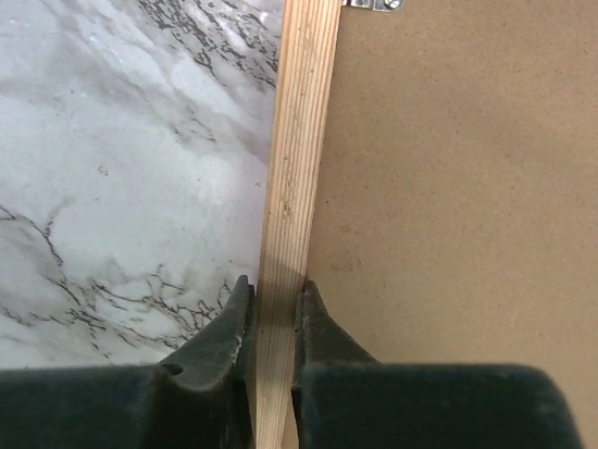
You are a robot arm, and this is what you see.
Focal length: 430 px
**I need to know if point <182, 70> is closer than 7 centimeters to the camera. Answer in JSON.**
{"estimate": false}

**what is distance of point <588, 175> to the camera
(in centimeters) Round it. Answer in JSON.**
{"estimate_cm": 14}

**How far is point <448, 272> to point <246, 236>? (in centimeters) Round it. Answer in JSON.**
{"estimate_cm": 8}

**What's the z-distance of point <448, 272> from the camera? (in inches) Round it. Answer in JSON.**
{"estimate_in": 6}

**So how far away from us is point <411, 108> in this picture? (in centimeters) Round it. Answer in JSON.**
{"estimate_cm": 14}

